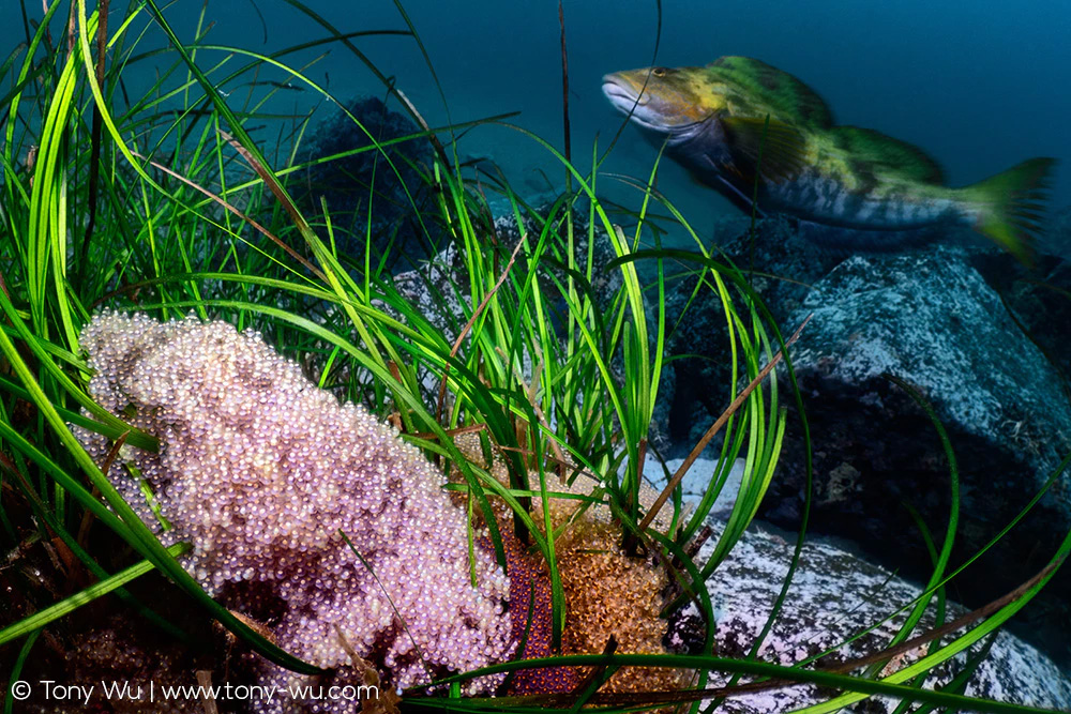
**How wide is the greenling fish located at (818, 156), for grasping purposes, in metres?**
0.108 metres.

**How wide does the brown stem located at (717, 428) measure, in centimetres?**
0.3 centimetres.

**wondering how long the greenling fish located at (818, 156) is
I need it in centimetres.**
43.8 centimetres.

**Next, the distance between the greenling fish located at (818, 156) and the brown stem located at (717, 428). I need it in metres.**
0.527 metres.

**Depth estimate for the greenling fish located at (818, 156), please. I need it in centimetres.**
66.8 centimetres.

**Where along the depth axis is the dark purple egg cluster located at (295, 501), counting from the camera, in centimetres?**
20.0 centimetres.

